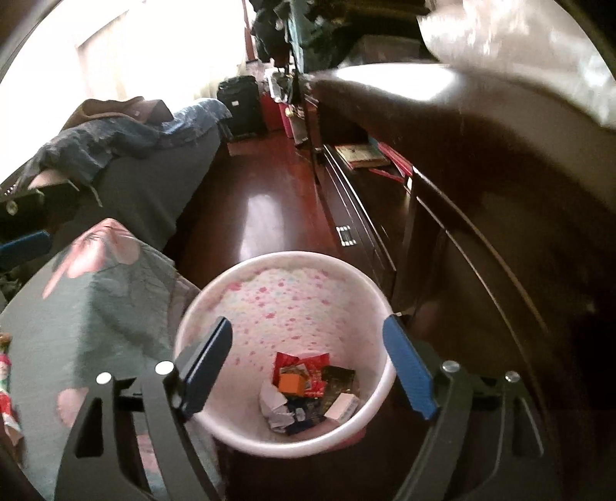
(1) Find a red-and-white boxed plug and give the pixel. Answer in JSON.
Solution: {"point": null}
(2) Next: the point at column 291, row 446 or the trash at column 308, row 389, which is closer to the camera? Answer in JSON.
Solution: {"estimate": "point at column 291, row 446"}
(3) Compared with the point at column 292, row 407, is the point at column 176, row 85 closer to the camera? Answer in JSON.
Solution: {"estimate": false}
